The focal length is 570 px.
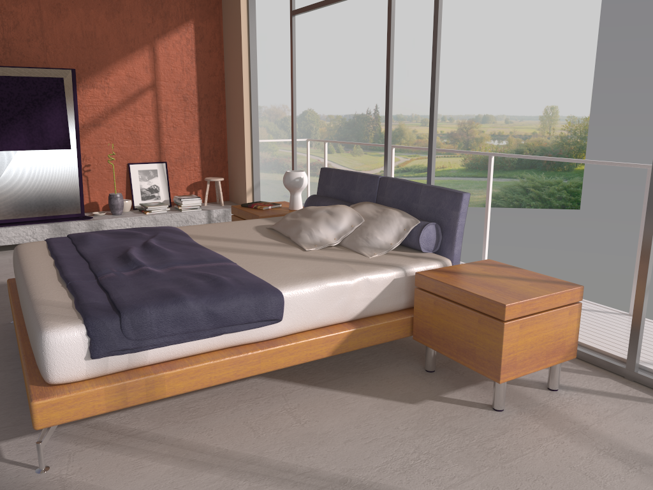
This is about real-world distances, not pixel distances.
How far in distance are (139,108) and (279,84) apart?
57.0 feet

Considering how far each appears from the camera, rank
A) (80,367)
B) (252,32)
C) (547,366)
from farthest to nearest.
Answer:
(252,32) > (547,366) > (80,367)

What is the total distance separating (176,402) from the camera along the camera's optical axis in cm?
281

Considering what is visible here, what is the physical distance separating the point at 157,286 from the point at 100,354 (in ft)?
1.47

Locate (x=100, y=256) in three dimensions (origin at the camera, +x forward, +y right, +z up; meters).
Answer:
(3.23, -1.29, -0.07)

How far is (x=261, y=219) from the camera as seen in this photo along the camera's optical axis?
454cm

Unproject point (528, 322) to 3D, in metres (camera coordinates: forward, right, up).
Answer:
(2.64, 0.94, -0.36)

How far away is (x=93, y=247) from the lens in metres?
3.47

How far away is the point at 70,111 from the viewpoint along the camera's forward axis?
594 cm

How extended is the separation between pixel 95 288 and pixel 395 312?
1575 mm

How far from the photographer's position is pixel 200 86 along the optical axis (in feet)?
23.0

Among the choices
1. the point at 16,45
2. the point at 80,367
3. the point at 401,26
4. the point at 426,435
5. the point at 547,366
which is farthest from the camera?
the point at 401,26

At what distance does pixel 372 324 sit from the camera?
301cm

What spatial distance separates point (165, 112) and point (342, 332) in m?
4.88

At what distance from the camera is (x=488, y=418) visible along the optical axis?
266 centimetres

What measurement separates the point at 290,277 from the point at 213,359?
23.6 inches

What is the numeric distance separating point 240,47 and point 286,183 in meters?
2.55

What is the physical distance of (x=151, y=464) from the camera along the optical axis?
7.59ft

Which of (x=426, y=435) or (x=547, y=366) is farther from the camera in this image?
(x=547, y=366)

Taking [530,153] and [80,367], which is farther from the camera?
[530,153]

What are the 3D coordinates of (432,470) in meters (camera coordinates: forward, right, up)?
(2.27, 0.43, -0.91)

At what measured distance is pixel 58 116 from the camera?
589 cm

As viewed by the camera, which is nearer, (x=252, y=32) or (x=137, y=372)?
(x=137, y=372)
